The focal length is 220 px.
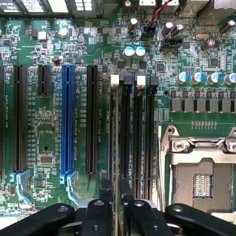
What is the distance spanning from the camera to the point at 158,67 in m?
0.19

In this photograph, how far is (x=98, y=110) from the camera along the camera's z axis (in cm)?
18.8

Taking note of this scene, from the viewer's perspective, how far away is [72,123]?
186mm

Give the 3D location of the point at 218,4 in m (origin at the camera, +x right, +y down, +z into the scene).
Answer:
(0.072, -0.082, 0.168)

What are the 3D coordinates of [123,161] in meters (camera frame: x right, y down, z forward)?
(0.004, 0.037, 0.188)

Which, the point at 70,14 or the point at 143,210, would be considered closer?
the point at 143,210

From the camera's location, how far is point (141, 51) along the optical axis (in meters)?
0.18

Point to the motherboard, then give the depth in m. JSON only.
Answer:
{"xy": [46, 138], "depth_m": 0.187}

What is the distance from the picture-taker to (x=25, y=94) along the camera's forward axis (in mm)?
183

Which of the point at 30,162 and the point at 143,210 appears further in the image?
the point at 30,162

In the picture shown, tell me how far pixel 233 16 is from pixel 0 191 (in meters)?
0.25

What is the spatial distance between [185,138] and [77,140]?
0.09 metres

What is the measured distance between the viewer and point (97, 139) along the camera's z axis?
0.19m

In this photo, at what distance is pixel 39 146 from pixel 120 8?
0.14m

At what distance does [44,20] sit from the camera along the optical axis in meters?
0.19

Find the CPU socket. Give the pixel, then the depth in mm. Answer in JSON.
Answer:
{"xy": [202, 175], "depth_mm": 194}

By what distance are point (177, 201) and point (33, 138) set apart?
134mm

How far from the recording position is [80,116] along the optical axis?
0.19 meters
